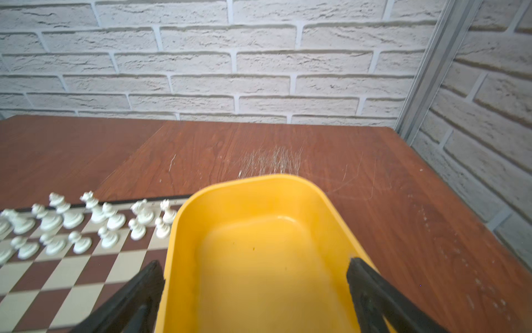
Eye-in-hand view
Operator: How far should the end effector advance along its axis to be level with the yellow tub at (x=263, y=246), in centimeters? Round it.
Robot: I'd say 10 centimeters.
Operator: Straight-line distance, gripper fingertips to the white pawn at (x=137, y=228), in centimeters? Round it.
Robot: 20 centimeters in a straight line.
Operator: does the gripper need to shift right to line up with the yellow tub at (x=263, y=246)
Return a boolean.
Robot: true
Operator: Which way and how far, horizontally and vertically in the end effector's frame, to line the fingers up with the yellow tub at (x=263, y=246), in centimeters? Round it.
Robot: Shift 1 centimeter to the right and 10 centimeters down.
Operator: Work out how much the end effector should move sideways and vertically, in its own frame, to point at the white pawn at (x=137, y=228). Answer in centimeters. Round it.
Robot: The sideways and vertical offset from the gripper's axis to the white pawn at (x=137, y=228) is 14 centimeters left and 8 centimeters down.
